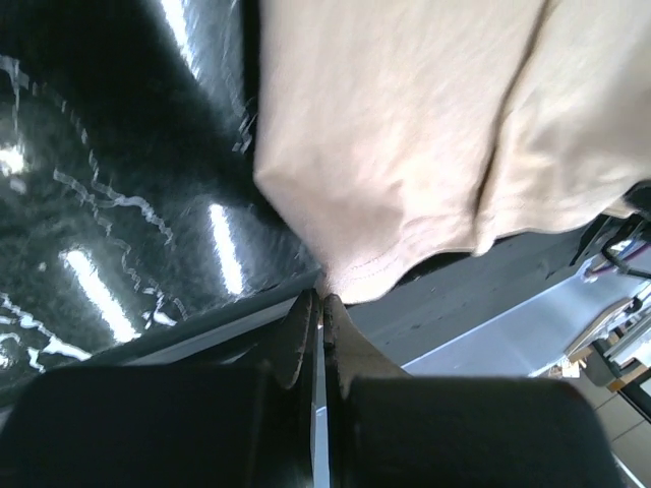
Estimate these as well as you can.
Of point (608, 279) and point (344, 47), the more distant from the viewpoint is point (608, 279).
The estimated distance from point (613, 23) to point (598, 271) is 0.359 m.
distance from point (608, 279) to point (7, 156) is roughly 0.606 m
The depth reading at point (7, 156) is 0.097 m.
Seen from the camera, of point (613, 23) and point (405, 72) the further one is point (613, 23).
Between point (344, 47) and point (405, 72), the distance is 0.028 m.
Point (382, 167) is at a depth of 0.157 m.
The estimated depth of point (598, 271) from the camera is 0.450 m.
